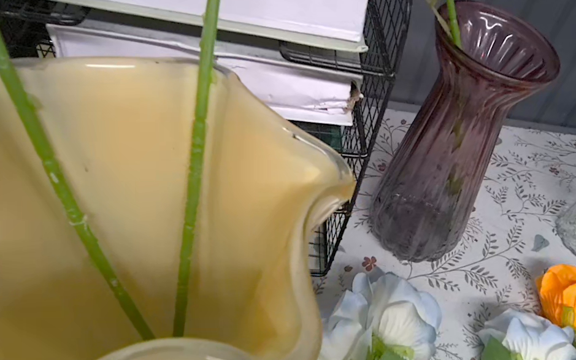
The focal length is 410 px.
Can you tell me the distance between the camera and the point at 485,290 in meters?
0.387

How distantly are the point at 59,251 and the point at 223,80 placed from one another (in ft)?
0.312

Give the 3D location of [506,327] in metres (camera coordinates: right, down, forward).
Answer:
(0.184, 0.117, 0.309)

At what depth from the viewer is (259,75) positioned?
0.278 m

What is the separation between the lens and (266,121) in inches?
6.85

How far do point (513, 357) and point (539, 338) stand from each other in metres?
0.026

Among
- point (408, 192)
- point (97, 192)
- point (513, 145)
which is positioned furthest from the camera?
point (513, 145)

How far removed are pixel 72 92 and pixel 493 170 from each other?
0.475m

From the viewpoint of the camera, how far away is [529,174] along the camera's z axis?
50.7 cm

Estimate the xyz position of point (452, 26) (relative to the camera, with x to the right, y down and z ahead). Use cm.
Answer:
(11.1, -9.7, 26.6)

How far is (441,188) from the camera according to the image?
1.132 feet

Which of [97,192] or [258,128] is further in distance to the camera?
[97,192]

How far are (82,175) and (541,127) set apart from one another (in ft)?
2.127

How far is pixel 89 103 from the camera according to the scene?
0.189 meters

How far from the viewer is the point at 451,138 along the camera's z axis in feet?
1.031

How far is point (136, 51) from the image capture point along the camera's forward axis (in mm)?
273

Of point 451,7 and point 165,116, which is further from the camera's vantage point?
point 451,7

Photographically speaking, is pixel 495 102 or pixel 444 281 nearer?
pixel 495 102

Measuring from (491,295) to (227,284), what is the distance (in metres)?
0.290

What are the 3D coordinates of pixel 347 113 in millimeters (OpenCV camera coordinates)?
(45, -45, 302)

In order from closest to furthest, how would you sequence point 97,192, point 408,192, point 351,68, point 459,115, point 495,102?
point 97,192, point 351,68, point 495,102, point 459,115, point 408,192

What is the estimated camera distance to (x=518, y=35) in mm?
300

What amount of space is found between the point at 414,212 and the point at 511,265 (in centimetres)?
14.7
